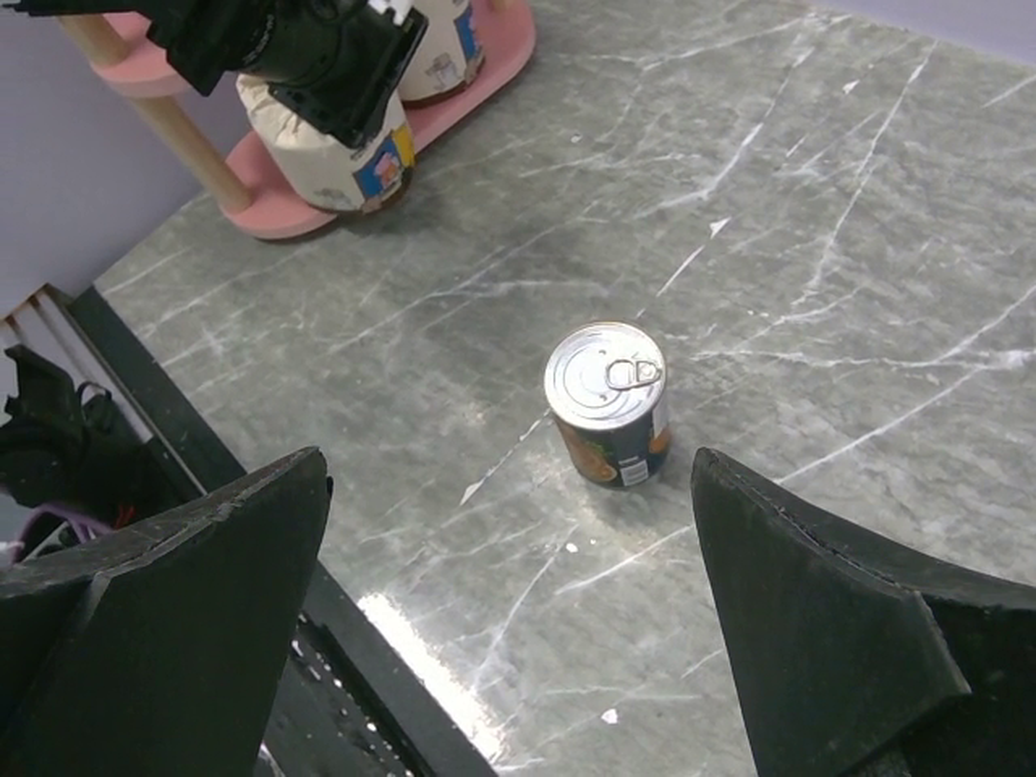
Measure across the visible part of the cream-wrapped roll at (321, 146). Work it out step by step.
Actual span: about 12.9 cm
Opposite edges: (260, 139), (413, 158)
Span in the image = sqrt((413 - 260)^2 + (158 - 139)^2) = 154 px
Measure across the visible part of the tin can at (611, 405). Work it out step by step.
Actual span: about 6.5 cm
Opposite edges: (557, 423), (664, 388)
Span in the image = sqrt((664 - 557)^2 + (423 - 388)^2) = 113 px
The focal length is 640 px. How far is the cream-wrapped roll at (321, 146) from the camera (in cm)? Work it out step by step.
Distance = focal length * actual span / span in the image = 640 * 12.9 / 154 = 53.6 cm
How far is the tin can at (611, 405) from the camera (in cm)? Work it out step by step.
Distance = focal length * actual span / span in the image = 640 * 6.5 / 113 = 36.8 cm
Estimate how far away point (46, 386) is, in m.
0.451
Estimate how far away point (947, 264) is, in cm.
47.6
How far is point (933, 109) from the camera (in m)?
0.546
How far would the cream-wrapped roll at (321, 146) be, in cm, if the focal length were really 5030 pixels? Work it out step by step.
Distance = focal length * actual span / span in the image = 5030 * 12.9 / 154 = 421.3 cm
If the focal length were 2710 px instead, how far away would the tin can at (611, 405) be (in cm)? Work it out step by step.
Distance = focal length * actual span / span in the image = 2710 * 6.5 / 113 = 155.9 cm
